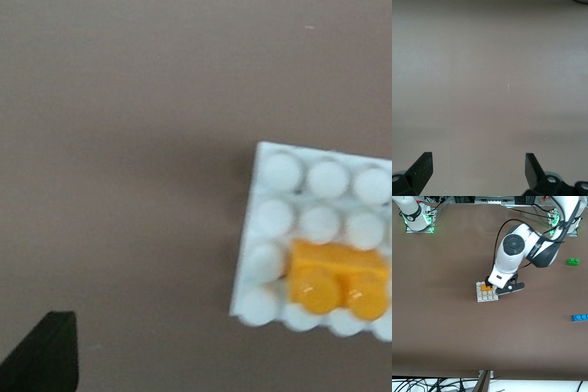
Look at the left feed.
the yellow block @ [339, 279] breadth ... 6 centimetres
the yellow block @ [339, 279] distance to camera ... 35 centimetres
